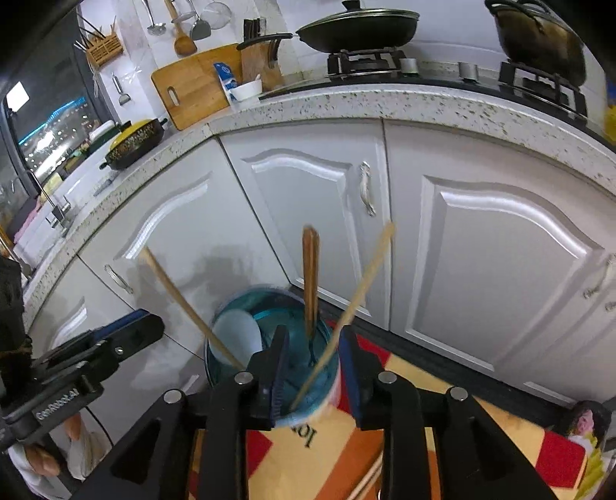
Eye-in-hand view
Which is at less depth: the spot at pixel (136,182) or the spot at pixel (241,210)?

Between the spot at pixel (136,182) and the spot at pixel (241,210), the one closer to the camera is the spot at pixel (136,182).

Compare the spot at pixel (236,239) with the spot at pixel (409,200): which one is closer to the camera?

Of the spot at pixel (236,239) and the spot at pixel (409,200), the one in front from the camera's view is the spot at pixel (409,200).

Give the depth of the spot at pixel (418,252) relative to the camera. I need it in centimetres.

The picture puts the spot at pixel (418,252) at a depth of 42 cm.

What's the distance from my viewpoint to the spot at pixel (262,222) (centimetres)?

The camera is separated from the spot at pixel (262,222) by 75 cm.

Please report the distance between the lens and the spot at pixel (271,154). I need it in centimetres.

In this image, the depth of the spot at pixel (271,154) is roughly 47 cm.

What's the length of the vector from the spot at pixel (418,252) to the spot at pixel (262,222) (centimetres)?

The spot at pixel (418,252) and the spot at pixel (262,222) are 51 cm apart.

